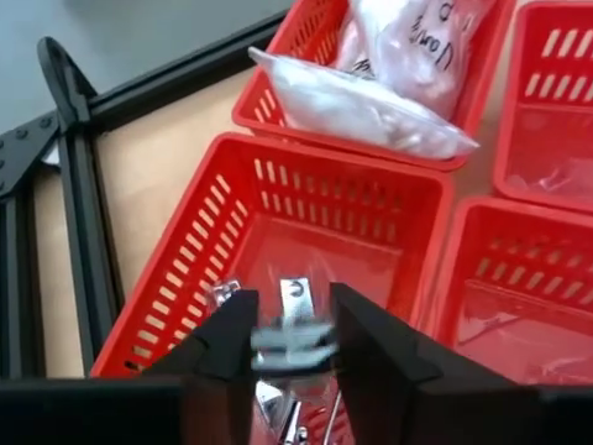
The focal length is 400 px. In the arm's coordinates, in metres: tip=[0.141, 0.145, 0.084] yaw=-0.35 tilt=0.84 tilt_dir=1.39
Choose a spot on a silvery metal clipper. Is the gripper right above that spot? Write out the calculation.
Silvery metal clipper: pixel (288, 340)
Spot straight below the gripper: (312, 357)
Gap right in the image ≈ 0.000 m
Gap up in the image ≈ -0.015 m, ignoring height (the point only appears above the landing spot because of the viewpoint)
Image right, in the arm's axes = (cos(yaw), sin(yaw)) = (cos(-0.35), sin(-0.35)) = (0.939, -0.343)
Image up, in the arm's axes = (-sin(yaw), cos(yaw)) = (0.343, 0.939)
Move = gap right · image right + gap up · image up = 0.000 · (0.939, -0.343) + (-0.015) · (0.343, 0.939) = (-0.005, -0.014) m
Goal = tip + move = (0.141, 0.145) + (-0.005, -0.014) = (0.136, 0.131) m
Length of the move = √((-0.005)² + (-0.014)²) = 0.015 m
Lined up (within 0.02 m)? 0.015 < 0.02, so yes
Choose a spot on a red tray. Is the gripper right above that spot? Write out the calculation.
Red tray: pixel (350, 204)
Spot straight below the gripper: (312, 357)
Gap right in the image ≈ 0.024 m
Gap up in the image ≈ 0.067 m
Image right, in the arm's axes = (cos(yaw), sin(yaw)) = (cos(-0.35), sin(-0.35)) = (0.939, -0.343)
Image up, in the arm's axes = (-sin(yaw), cos(yaw)) = (0.343, 0.939)
Move = gap right · image right + gap up · image up = 0.024 · (0.939, -0.343) + 0.067 · (0.343, 0.939) = (0.046, 0.055) m
Goal = tip + move = (0.141, 0.145) + (0.046, 0.055) = (0.187, 0.200) m
Length of the move = √(0.046² + 0.055²) = 0.072 m
Lined up (within 0.02 m)? 0.072 ≥ 0.02, so no
